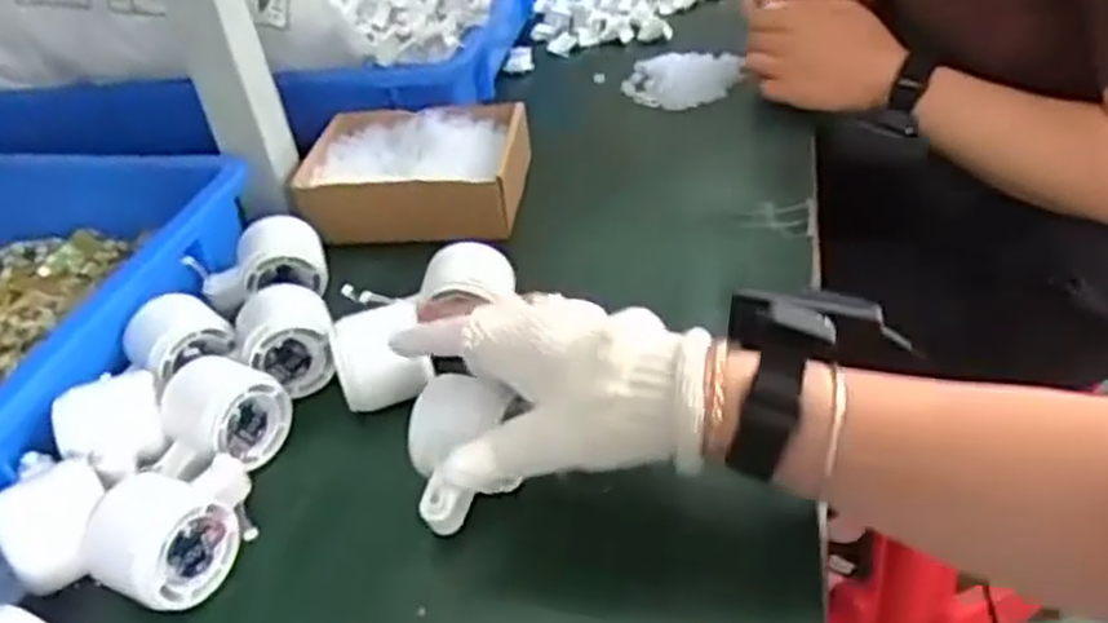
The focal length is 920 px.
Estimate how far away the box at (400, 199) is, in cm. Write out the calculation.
Opposite edges: (291, 180), (528, 174)
True span ≈ 19.4 cm
Span in pixels = √((528 − 291)² + (180 − 174)²) = 237 px
Distance from the camera = focal length × true span / span in pixels = 920 × 19.4 / 237 = 75.3 cm
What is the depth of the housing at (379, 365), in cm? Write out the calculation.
Opposite edges: (366, 309), (395, 404)
True span ≈ 6.1 cm
Span in pixels = √((395 − 366)² + (404 − 309)²) = 99 px
Distance from the camera = focal length × true span / span in pixels = 920 × 6.1 / 99 = 56.7 cm
